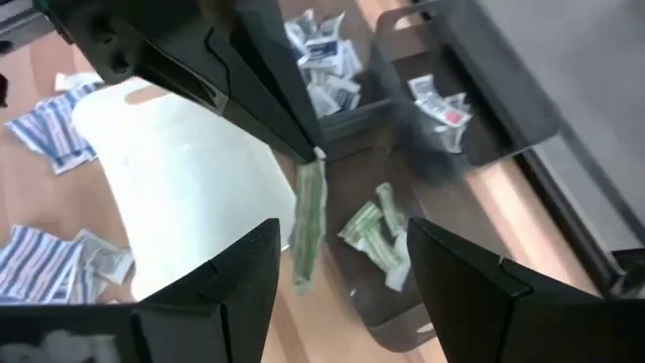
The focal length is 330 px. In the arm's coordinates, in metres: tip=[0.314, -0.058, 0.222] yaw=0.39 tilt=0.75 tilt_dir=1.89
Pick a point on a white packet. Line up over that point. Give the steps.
White packet: pixel (341, 89)
Spot straight below the gripper: (314, 289)
Error right in the picture ≈ 0.026 m
Error up in the picture ≈ 0.215 m
Picture right, in the arm's axes = (cos(yaw), sin(yaw)) = (cos(0.39), sin(0.39)) = (0.925, 0.380)
Picture up, in the arm's axes = (-sin(yaw), cos(yaw)) = (-0.380, 0.925)
Move = error right · picture right + error up · picture up = 0.026 · (0.925, 0.380) + 0.215 · (-0.380, 0.925) = (-0.058, 0.209) m
Goal = tip + move = (0.314, -0.058) + (-0.058, 0.209) = (0.256, 0.151) m
Length of the move = √((-0.058)² + 0.209²) = 0.217 m
Already lined up (within 0.02 m)? 0.217 ≥ 0.02, so no
